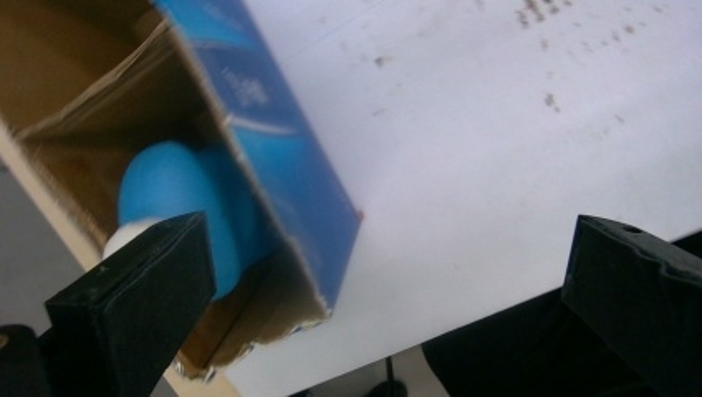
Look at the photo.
The camera is separated from the surface at 65,131 by 18.3 cm.
From where the picture was taken, the surface at 222,202 is about 17.9 cm away.
The camera is separated from the surface at 322,373 by 38.0 cm.
The actual distance between the surface at 499,153 and the surface at 222,202 is close to 23.5 cm.
